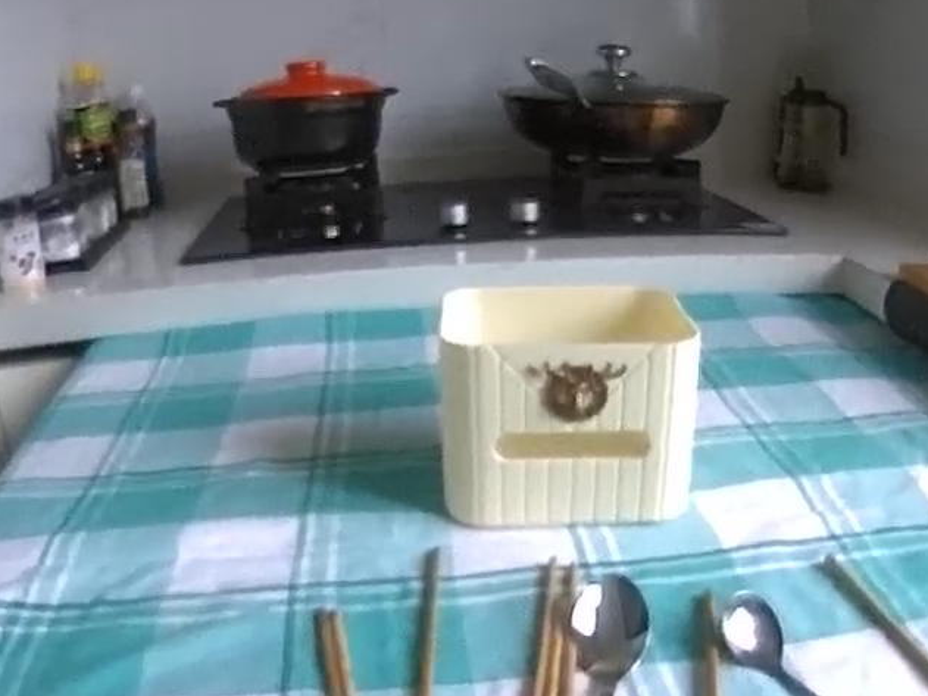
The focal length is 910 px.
estimated depth of the small spoon near column 747, row 627: 47 cm
the chopstick near column 853, row 587 distance from viewpoint: 52 cm
estimated width of the cream ribbed holder box near column 566, row 389: 16 cm
